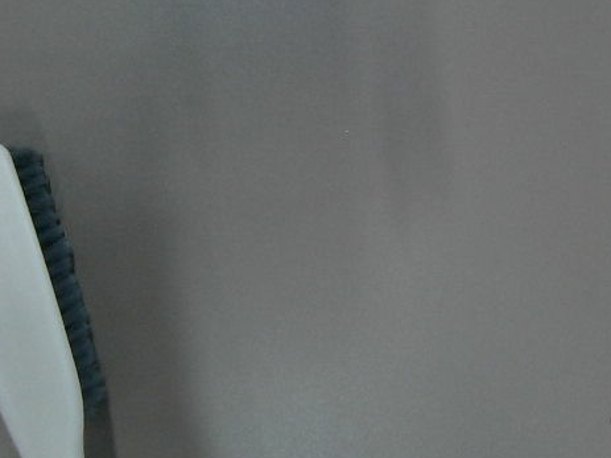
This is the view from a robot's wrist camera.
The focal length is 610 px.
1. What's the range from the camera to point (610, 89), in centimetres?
approximately 34.5 centimetres
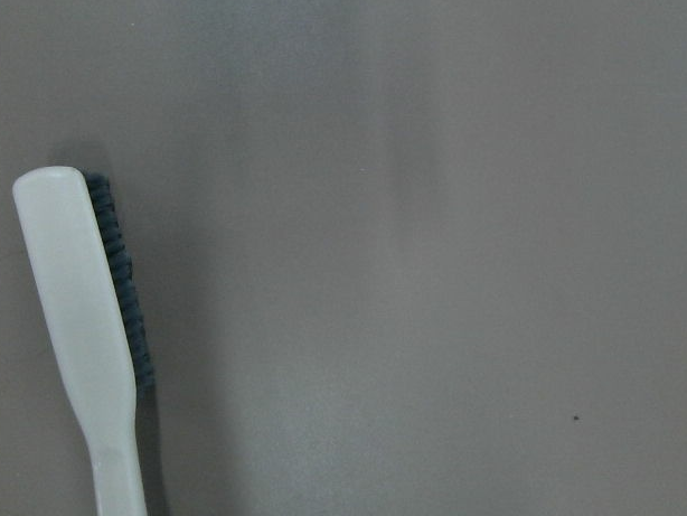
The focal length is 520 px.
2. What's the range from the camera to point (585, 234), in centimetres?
approximately 36.1 centimetres
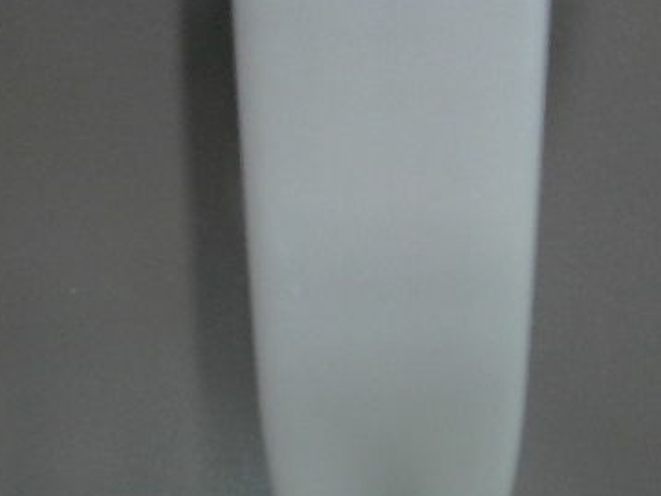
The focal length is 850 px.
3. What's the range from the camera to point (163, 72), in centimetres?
approximately 19.3 centimetres
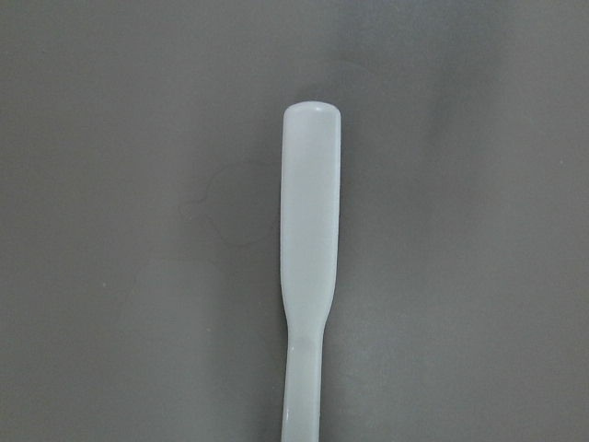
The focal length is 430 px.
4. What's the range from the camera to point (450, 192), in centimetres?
approximately 31.9 centimetres
